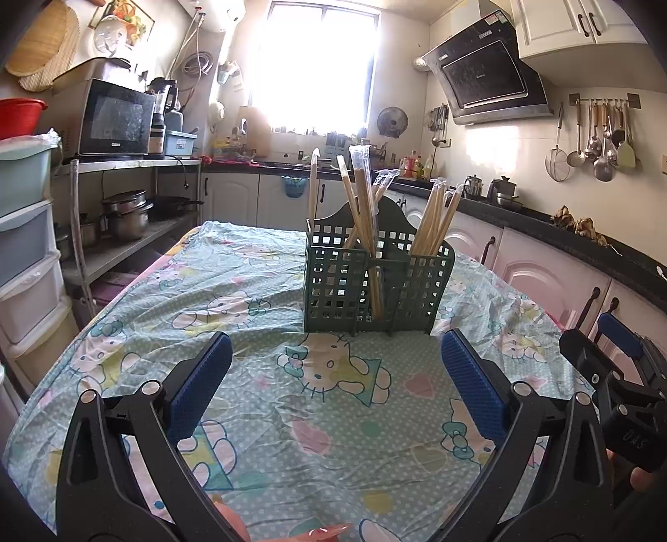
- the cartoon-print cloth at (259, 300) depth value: 34 centimeters
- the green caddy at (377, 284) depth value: 29 centimeters
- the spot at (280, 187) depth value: 164 centimeters
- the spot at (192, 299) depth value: 31 centimeters
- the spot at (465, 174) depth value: 156 centimeters
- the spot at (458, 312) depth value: 37 centimeters
